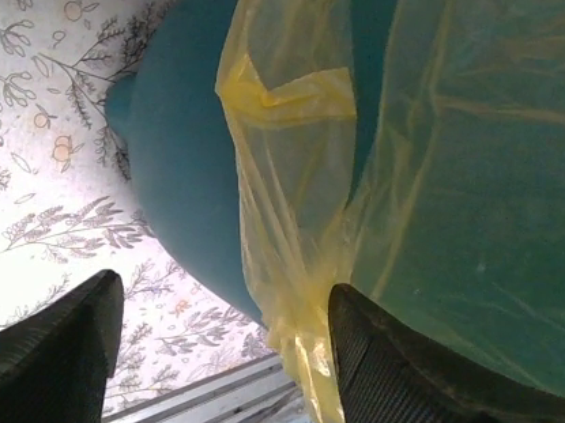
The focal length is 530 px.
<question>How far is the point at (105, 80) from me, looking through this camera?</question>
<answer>About 27.5 cm</answer>
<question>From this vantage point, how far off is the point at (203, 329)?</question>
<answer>About 39.5 cm</answer>
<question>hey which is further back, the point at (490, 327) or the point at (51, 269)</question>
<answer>The point at (51, 269)</answer>
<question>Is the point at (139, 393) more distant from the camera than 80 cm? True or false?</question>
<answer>False</answer>
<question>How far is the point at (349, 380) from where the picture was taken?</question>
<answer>About 12.5 cm</answer>
